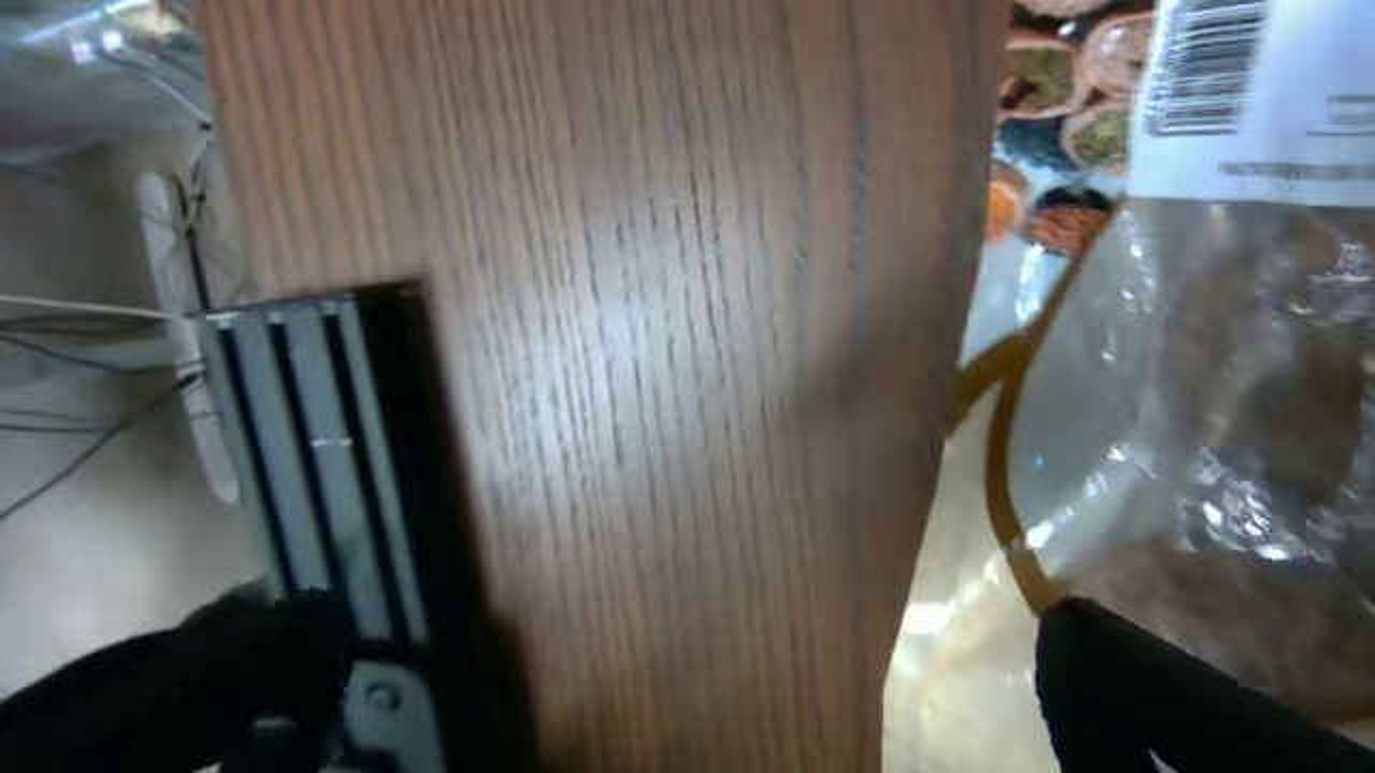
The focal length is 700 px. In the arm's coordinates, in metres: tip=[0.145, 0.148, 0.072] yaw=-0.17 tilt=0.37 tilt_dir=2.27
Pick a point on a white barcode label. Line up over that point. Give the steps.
White barcode label: pixel (1260, 86)
Where the gripper would land: (785, 449)
Gap right in the picture ~ 0.084 m
Gap up in the picture ~ 0.080 m
Picture right, in the arm's axes = (cos(yaw), sin(yaw)) = (cos(-0.17), sin(-0.17)) = (0.986, -0.169)
Picture up, in the arm's axes = (-sin(yaw), cos(yaw)) = (0.169, 0.986)
Move = gap right * picture right + gap up * picture up = 0.084 * (0.986, -0.169) + 0.080 * (0.169, 0.986) = (0.096, 0.065) m
Goal = tip + move = (0.145, 0.148) + (0.096, 0.065) = (0.241, 0.213) m
Distance to move = sqrt(0.096**2 + 0.065**2) = 0.116 m
Lined up before moving (within 0.02 m)? 0.116 >= 0.02, so no
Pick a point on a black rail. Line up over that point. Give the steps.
Black rail: pixel (344, 473)
Where the gripper would land: (785, 449)
Gap right in the picture ~ -0.122 m
Gap up in the picture ~ -0.014 m
Picture right, in the arm's axes = (cos(yaw), sin(yaw)) = (cos(-0.17), sin(-0.17)) = (0.986, -0.169)
Picture up, in the arm's axes = (-sin(yaw), cos(yaw)) = (0.169, 0.986)
Move = gap right * picture right + gap up * picture up = -0.122 * (0.986, -0.169) + (-0.014) * (0.169, 0.986) = (-0.123, 0.007) m
Goal = tip + move = (0.145, 0.148) + (-0.123, 0.007) = (0.022, 0.155) m
Distance to move = sqrt((-0.123)**2 + 0.007**2) = 0.123 m
Lined up before moving (within 0.02 m)? 0.123 >= 0.02, so no
